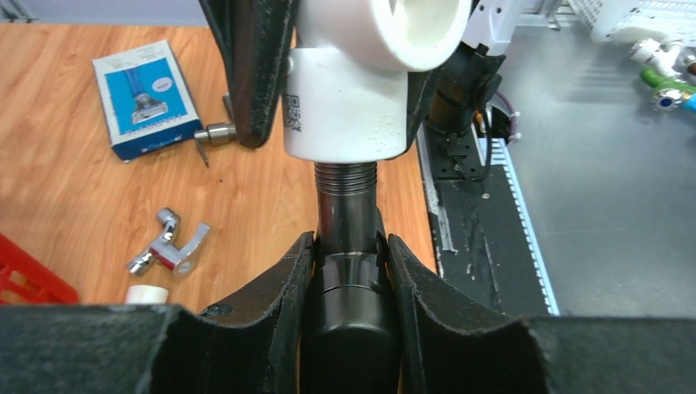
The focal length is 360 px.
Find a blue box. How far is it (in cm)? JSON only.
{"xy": [153, 121], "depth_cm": 47.9}
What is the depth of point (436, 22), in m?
0.089
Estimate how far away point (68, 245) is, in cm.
41.6
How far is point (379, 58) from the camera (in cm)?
8.2
